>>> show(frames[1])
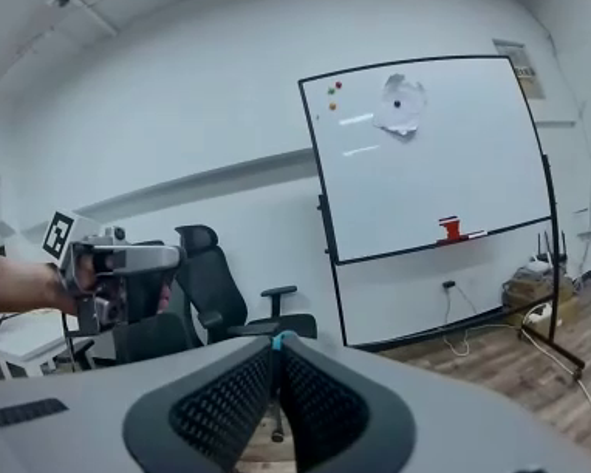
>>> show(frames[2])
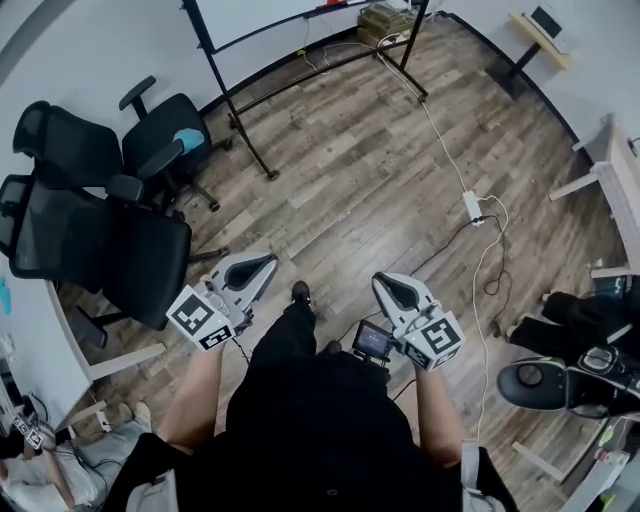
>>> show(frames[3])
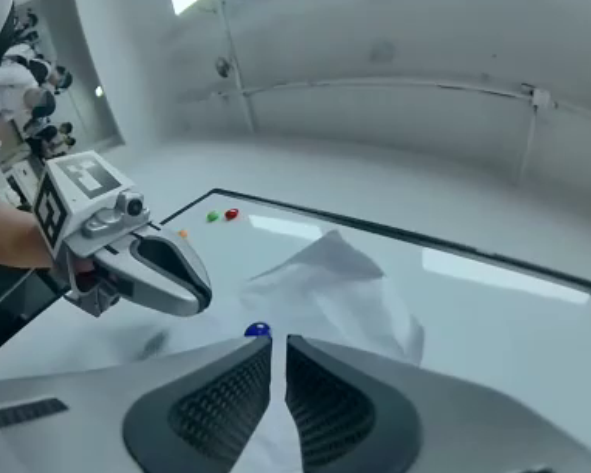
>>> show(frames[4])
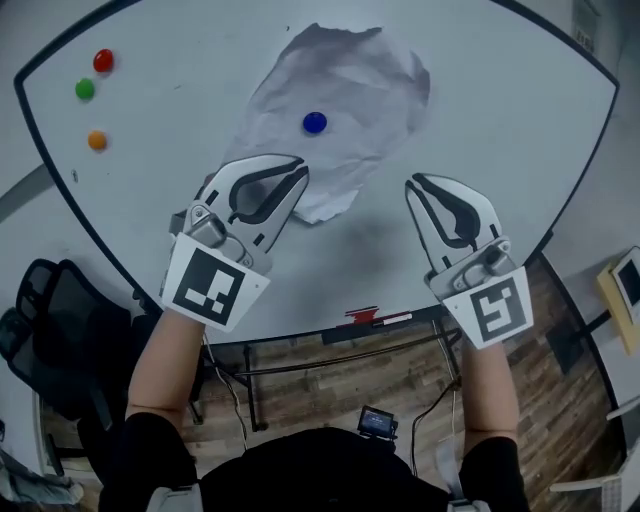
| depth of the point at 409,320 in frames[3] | 0.7 feet |
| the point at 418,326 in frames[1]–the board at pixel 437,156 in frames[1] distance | 3.9 feet |
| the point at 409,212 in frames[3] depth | 3.2 feet |
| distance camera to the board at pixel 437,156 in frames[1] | 3.1 feet |
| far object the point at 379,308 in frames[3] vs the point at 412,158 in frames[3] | the point at 412,158 in frames[3] |
